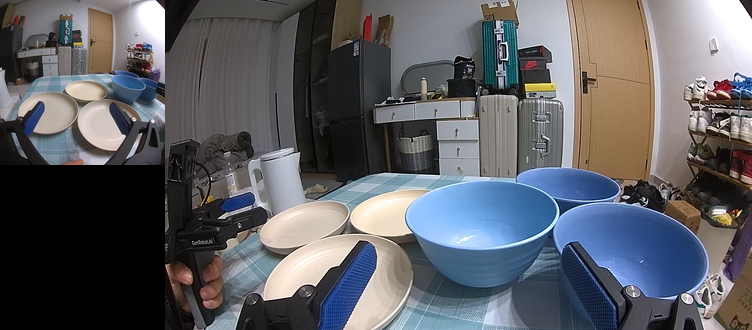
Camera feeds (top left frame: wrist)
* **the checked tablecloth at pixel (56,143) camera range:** 0.153 m.
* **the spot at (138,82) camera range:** 0.378 m.
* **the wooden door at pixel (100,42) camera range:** 2.669 m.
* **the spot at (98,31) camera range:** 2.473 m.
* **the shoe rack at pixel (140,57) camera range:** 1.538 m.
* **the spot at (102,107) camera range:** 0.305 m.
